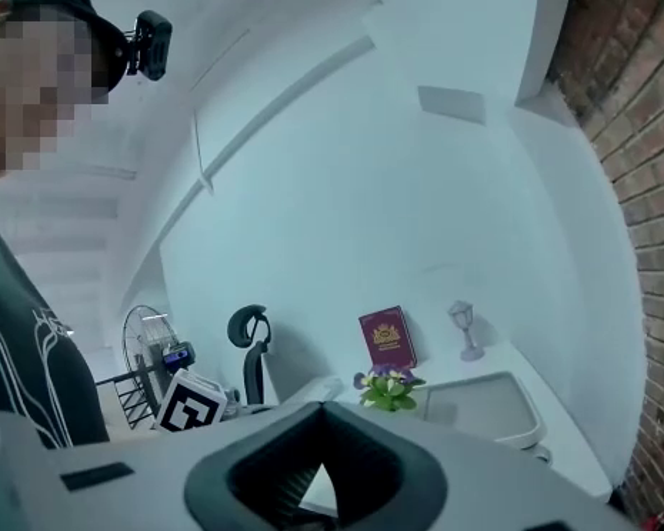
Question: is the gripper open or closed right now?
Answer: looks closed, tips together

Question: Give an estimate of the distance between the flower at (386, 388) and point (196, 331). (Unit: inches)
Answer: 62.5 inches

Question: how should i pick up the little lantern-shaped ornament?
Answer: gently, by its post

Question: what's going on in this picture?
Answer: a gripper camera looks over a white table with a maroon booklet, a small purple flower plant, a lantern-shaped ornament and a tray, while a person in dark clothes stands at the left.

